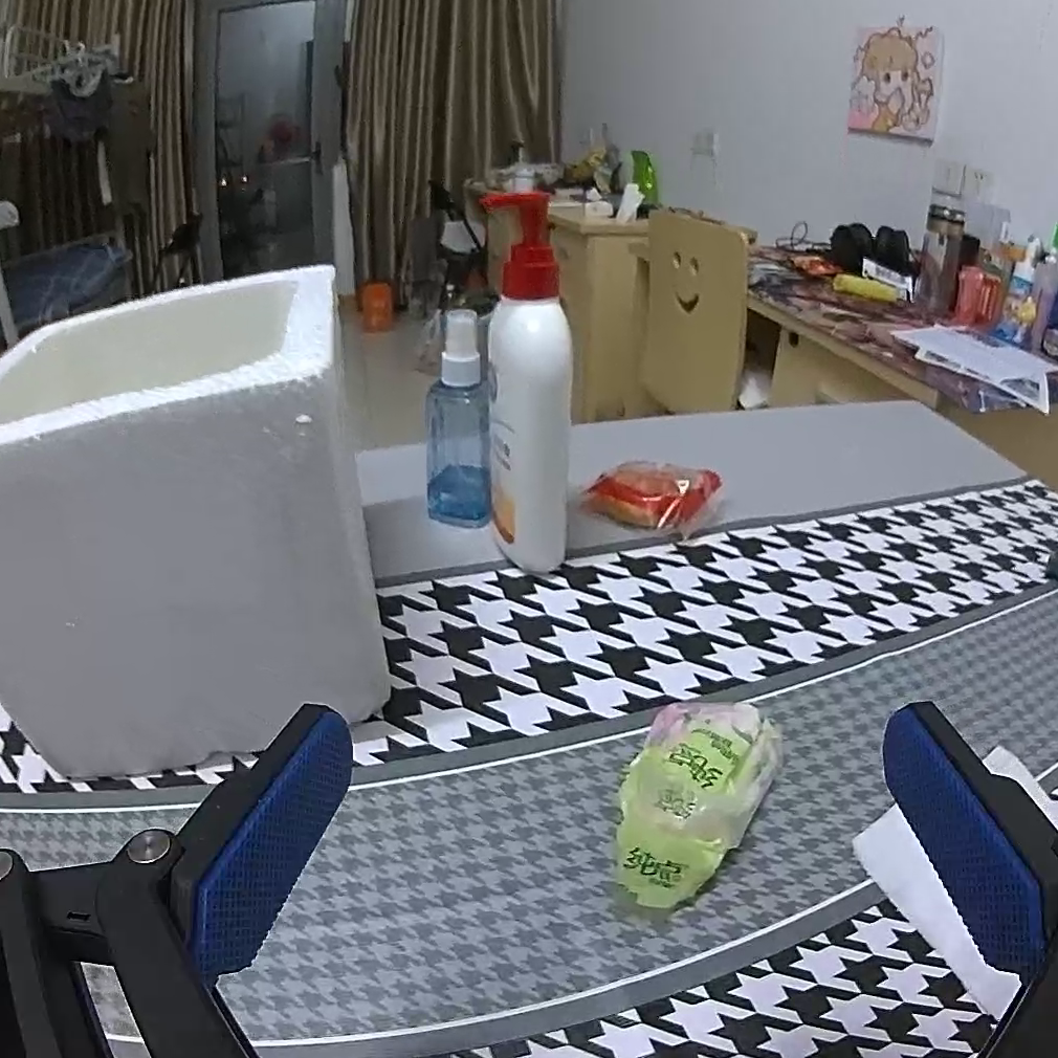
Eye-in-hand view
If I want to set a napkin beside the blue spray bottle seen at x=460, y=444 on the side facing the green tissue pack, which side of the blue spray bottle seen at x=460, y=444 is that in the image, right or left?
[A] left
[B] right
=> B
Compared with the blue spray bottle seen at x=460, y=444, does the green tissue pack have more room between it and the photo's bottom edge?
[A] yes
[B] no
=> B
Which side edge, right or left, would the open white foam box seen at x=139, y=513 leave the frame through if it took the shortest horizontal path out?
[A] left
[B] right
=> A
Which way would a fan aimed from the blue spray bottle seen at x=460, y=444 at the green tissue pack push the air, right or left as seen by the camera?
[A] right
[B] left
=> A
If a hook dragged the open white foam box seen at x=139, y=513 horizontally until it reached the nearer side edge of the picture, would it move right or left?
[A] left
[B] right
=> A
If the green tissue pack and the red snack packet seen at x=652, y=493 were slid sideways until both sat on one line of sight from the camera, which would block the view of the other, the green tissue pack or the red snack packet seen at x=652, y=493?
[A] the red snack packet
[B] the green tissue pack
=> B
